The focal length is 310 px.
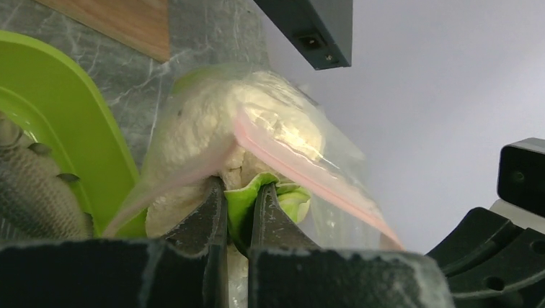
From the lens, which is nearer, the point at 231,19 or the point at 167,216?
the point at 167,216

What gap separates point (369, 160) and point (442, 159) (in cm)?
14.1

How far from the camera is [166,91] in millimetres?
458

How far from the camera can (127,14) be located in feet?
1.35

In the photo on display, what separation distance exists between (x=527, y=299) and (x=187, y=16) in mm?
573

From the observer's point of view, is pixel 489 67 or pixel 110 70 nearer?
pixel 110 70

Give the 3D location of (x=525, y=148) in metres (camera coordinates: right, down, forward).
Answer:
(0.155, -0.003, 0.194)

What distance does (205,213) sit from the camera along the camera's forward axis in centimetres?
9.8

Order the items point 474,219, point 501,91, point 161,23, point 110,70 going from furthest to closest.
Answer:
1. point 501,91
2. point 161,23
3. point 110,70
4. point 474,219

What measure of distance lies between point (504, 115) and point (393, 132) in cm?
19.2

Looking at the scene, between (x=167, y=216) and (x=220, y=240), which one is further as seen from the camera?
(x=167, y=216)

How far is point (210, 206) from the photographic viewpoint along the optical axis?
10.3 centimetres

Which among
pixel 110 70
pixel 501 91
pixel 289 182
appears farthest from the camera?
pixel 501 91

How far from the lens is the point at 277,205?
0.352 ft

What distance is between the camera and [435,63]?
0.64 m

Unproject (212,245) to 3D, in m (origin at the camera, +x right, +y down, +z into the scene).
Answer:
(-0.014, 0.021, 0.073)

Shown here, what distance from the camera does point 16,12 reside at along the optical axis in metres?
0.30

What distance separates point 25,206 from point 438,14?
2.440 ft

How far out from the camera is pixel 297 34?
11.45 inches

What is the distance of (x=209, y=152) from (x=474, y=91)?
64.2 centimetres

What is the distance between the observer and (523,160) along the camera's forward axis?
0.20m

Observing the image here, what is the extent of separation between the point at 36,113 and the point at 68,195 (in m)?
0.08

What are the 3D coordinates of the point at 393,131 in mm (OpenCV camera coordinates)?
(259, -49, 673)
